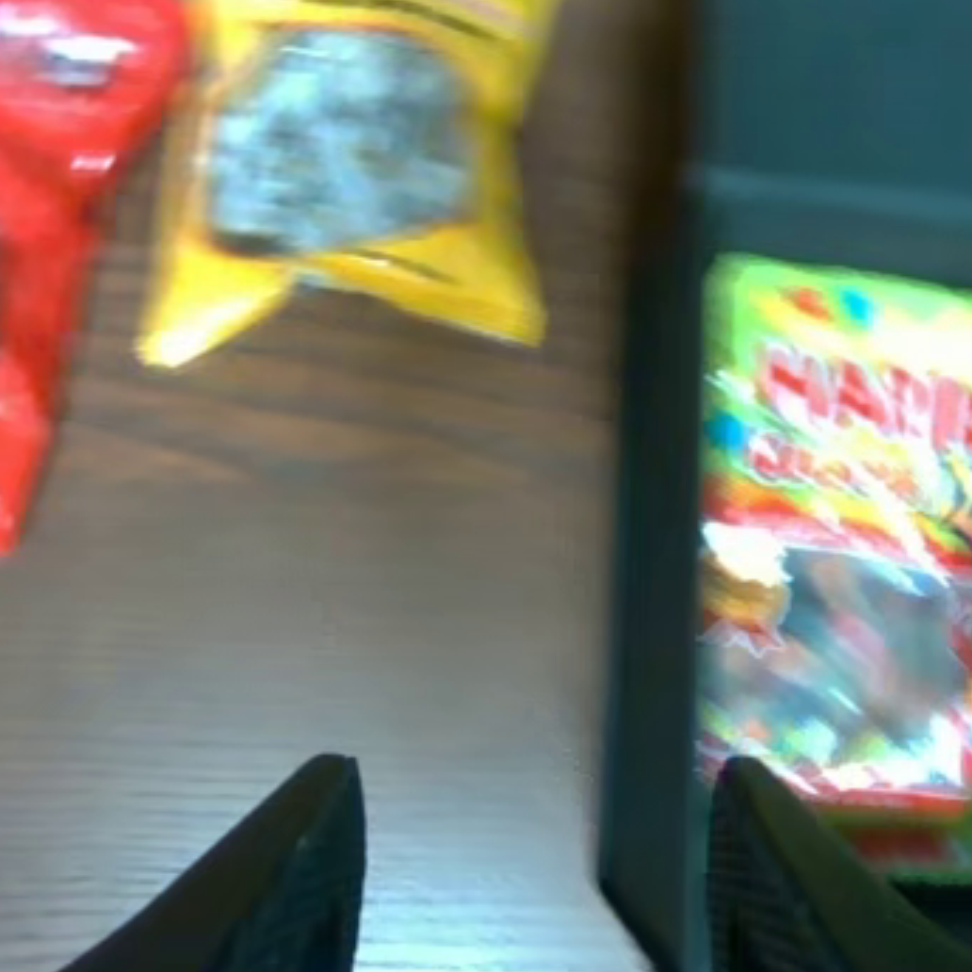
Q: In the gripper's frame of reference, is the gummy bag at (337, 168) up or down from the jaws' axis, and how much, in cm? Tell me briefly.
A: Roughly 4 cm up.
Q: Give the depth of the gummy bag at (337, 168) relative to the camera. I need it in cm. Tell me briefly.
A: The gummy bag at (337, 168) sits about 24 cm away.
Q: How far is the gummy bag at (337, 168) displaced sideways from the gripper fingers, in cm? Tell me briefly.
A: 5 cm left, roughly.
